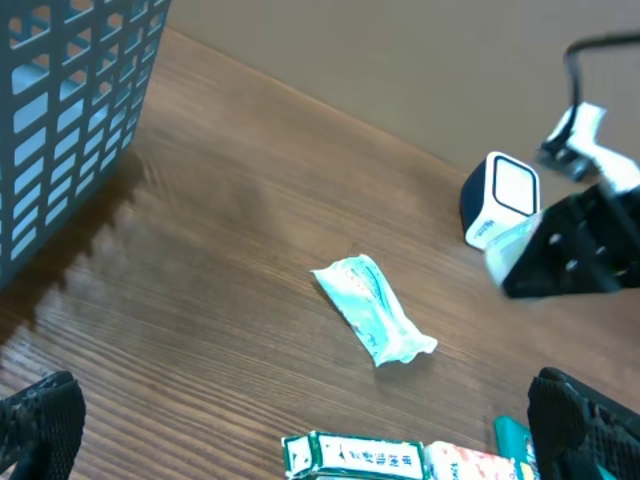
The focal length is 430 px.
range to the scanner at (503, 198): 57.5 cm.
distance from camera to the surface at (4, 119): 19.3 cm.
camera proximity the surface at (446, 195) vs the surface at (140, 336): The surface at (140, 336).
